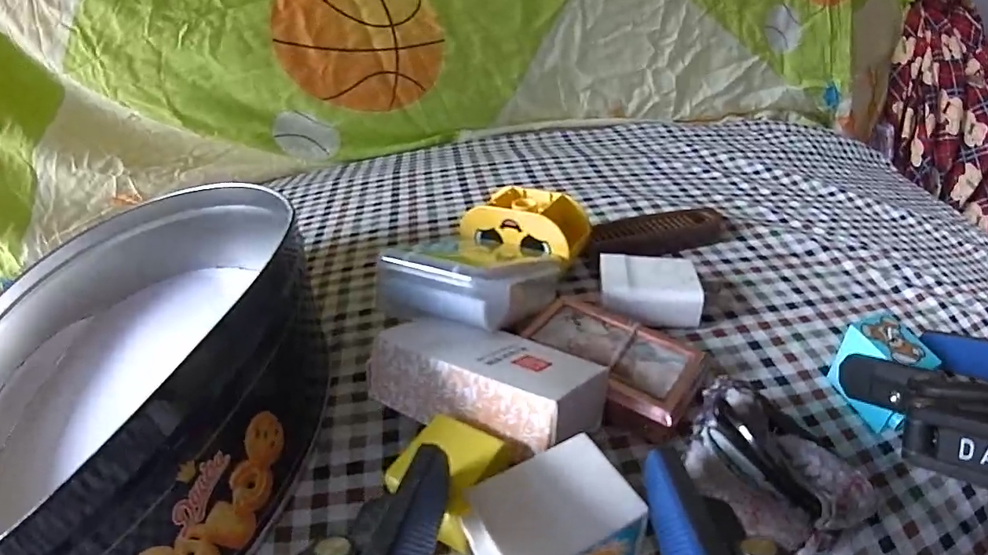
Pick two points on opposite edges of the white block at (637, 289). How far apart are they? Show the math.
Real size ~ 4.7 cm
Endpoints: (601, 287), (704, 294)
Apparent size = sqrt((704 - 601)**2 + (294 - 287)**2) = 103 px
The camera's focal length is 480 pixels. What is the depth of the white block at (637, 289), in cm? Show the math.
Depth = focal length * real size / apparent size = 480 * 4.7 / 103 = 21.9 cm
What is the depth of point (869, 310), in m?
0.233
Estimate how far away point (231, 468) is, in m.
0.121
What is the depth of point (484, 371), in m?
0.150
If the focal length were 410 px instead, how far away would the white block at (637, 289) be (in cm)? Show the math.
Depth = focal length * real size / apparent size = 410 * 4.7 / 103 = 18.7 cm
